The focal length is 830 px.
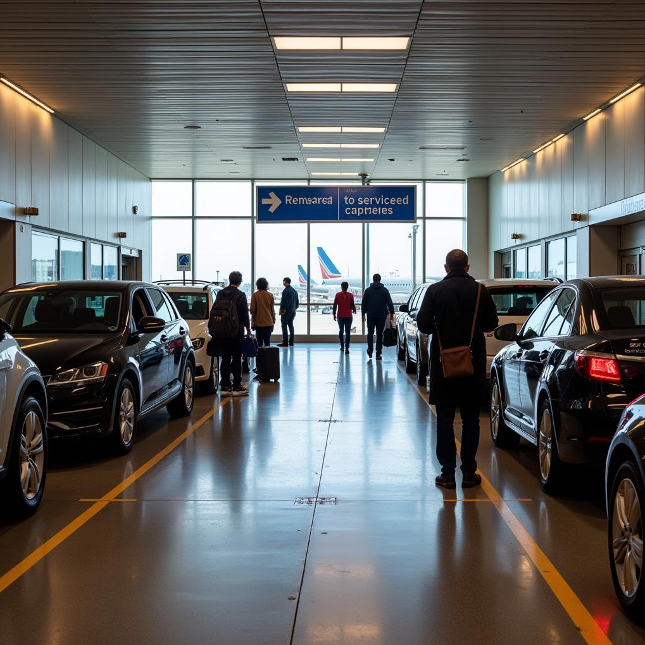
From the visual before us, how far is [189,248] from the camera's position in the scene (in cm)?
2697

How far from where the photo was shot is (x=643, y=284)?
6.25 m

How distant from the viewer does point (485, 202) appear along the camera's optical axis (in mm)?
26422

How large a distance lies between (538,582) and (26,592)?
102 inches

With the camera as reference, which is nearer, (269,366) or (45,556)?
(45,556)

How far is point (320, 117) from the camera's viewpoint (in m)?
16.9

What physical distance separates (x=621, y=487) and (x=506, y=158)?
19.4m

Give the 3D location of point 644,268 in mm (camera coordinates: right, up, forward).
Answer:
(5976, 1000, 15486)

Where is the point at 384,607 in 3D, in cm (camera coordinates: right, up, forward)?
(29, -135, 394)

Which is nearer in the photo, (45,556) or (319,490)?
(45,556)

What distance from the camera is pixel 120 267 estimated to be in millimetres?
22919

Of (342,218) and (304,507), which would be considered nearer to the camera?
(304,507)

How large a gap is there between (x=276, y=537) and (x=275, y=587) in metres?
0.92

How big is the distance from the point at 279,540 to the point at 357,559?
23.4 inches

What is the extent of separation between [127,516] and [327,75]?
9557 mm

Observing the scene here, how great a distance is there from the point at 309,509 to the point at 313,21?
7.21 m

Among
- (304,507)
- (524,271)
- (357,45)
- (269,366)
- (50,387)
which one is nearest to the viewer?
(304,507)

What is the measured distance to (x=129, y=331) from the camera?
27.1ft

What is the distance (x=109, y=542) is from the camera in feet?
16.5

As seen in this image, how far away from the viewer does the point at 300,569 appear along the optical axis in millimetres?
4508

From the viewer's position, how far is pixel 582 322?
6005 millimetres

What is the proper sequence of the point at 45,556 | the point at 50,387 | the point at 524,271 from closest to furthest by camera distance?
the point at 45,556 < the point at 50,387 < the point at 524,271

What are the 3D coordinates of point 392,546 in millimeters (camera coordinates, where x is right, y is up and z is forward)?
(416, -1328, 4938)
